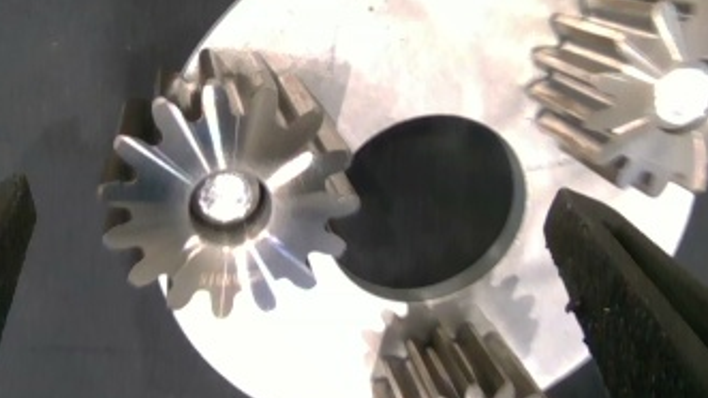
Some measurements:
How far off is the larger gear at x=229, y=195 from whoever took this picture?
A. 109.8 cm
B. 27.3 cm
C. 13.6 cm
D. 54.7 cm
C.
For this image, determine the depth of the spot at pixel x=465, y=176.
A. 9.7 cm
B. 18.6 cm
B.
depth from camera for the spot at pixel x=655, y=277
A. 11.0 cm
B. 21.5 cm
A.
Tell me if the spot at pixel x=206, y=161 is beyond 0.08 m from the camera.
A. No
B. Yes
B.
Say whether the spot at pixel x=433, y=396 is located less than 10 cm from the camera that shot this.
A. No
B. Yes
A.
